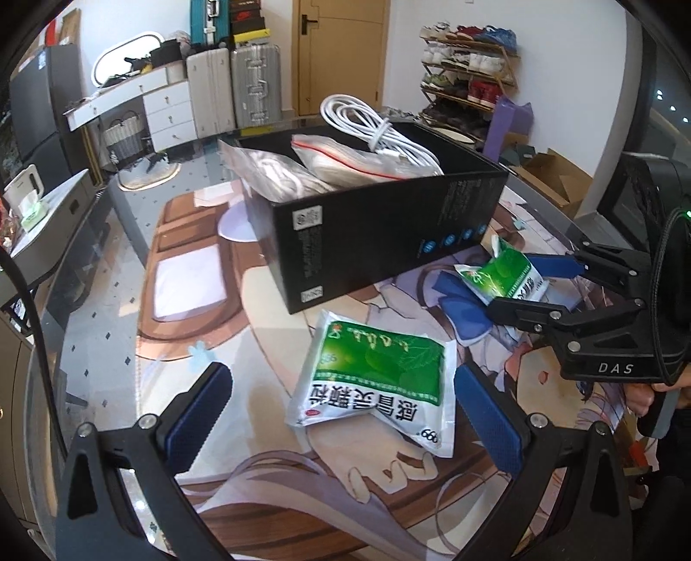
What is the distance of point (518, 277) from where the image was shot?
166mm

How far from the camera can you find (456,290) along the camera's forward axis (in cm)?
17.6

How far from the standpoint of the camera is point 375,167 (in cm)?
13.9

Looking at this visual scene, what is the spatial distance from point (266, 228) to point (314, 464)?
117 mm

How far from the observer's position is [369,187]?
11.6 cm

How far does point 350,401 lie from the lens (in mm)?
108

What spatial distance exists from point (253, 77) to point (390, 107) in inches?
56.77

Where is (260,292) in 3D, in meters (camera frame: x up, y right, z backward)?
(-0.004, -0.054, -0.165)

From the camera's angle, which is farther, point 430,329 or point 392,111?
point 392,111

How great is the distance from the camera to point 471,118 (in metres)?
1.332

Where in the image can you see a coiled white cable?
(371, 125)

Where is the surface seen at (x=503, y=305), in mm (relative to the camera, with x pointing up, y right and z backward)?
(-11, 100, -145)

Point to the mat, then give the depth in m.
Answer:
(181,281), 0.168 m

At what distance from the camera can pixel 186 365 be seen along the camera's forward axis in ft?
0.416

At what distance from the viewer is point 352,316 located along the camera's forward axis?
15.7 cm

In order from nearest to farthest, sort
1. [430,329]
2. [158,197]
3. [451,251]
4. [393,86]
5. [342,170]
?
1. [342,170]
2. [430,329]
3. [451,251]
4. [158,197]
5. [393,86]

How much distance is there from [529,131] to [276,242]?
5.822 ft

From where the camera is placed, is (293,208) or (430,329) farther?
(430,329)

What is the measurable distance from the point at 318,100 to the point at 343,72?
38.2cm
